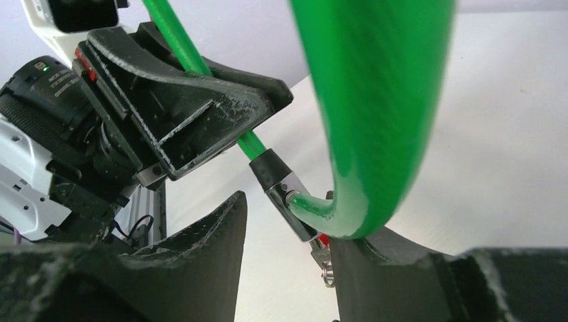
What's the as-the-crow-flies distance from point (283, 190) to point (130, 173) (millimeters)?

Around 159 millimeters, point to point.

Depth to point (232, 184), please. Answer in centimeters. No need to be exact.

Maybe 53 centimeters.

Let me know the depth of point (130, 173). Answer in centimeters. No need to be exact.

It's 25 centimeters away.

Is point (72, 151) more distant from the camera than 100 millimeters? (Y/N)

Y

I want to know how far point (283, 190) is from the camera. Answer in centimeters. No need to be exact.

I'd say 16 centimeters.

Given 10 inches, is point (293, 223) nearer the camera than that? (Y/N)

Y

